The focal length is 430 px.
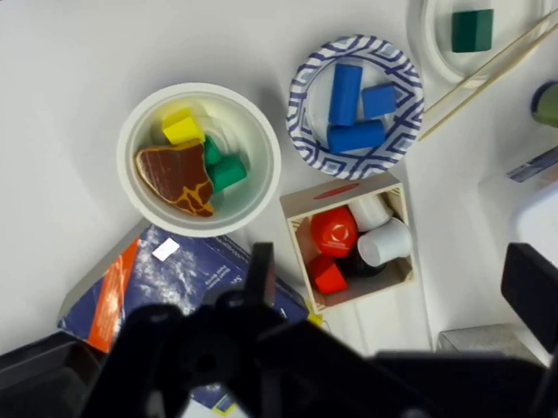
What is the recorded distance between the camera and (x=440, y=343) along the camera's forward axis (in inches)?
25.18

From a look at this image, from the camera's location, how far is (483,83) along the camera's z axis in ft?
1.610

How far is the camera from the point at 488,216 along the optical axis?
0.551 metres

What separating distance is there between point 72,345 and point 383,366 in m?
0.520

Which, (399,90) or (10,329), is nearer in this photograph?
(399,90)

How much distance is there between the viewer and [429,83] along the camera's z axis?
0.484 metres

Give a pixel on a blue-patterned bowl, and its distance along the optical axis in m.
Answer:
(297, 107), 0.441 m

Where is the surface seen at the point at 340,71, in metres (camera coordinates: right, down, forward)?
(0.064, -0.143, 0.440)

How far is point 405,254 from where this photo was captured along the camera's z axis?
502 mm

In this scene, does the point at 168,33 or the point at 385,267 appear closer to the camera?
the point at 168,33

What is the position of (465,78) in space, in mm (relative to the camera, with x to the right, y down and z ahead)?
(218, -153, 484)

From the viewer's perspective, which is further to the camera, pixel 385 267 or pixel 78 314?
pixel 385 267

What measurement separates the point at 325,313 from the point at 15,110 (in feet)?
1.426

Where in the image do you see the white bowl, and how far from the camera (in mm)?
(240,130), 459 mm

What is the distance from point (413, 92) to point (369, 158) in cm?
8.5

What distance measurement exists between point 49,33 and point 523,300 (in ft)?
1.477

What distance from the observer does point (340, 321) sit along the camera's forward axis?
60.4 centimetres

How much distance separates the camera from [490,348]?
0.604 m

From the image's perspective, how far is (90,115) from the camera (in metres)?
0.449
